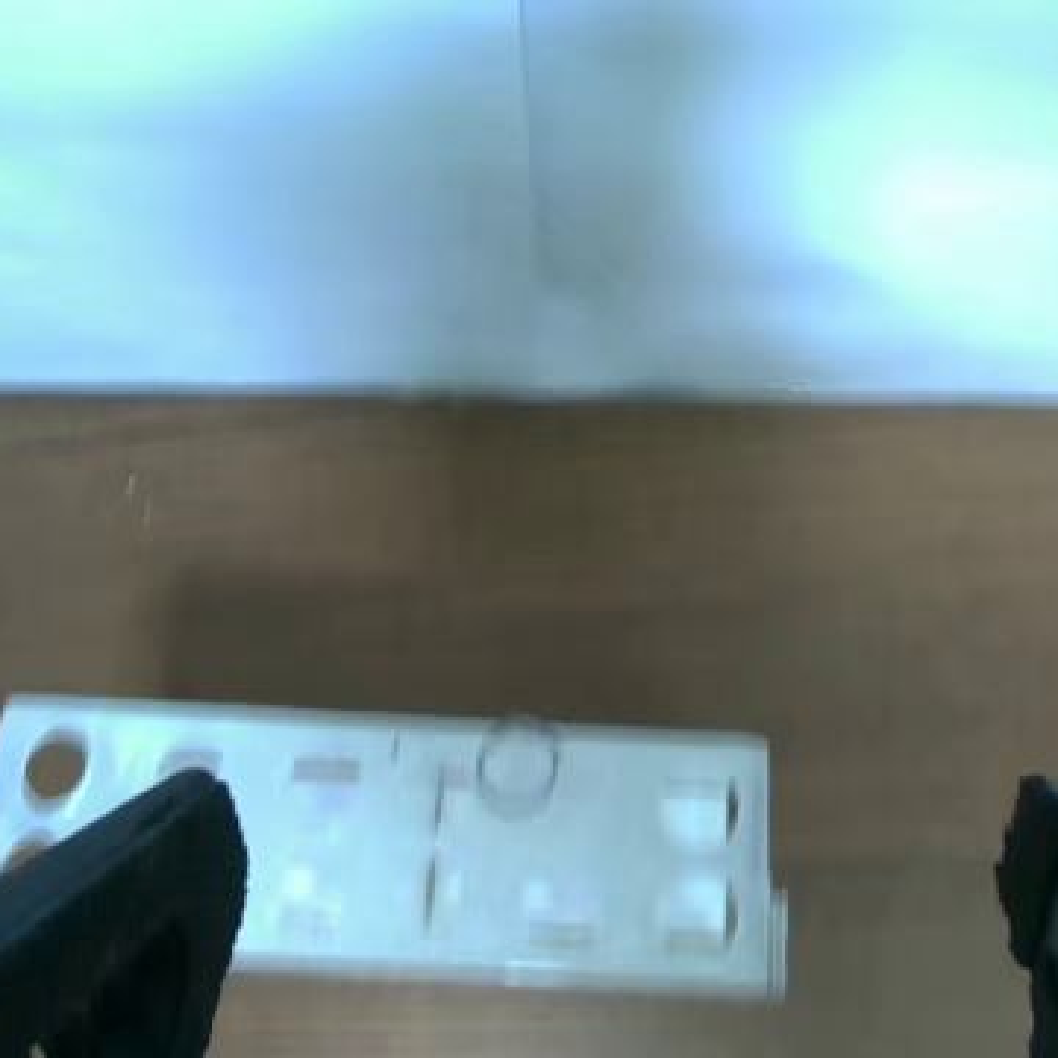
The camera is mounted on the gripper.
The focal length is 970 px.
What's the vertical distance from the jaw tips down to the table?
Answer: I'd estimate 213 millimetres.
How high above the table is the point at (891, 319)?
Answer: Its height is 49 millimetres.
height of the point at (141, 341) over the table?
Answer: It's 29 millimetres up.
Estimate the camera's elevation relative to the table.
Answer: It's 317 millimetres up.
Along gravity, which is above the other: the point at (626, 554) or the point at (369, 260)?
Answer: The point at (369, 260) is higher.
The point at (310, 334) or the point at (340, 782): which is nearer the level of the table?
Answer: The point at (310, 334) is lower.
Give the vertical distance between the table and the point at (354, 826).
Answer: It's 88 millimetres up.
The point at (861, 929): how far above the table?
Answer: It's 0 millimetres up.
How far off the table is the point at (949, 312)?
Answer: It's 53 millimetres up.
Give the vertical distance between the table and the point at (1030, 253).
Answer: It's 84 millimetres up.
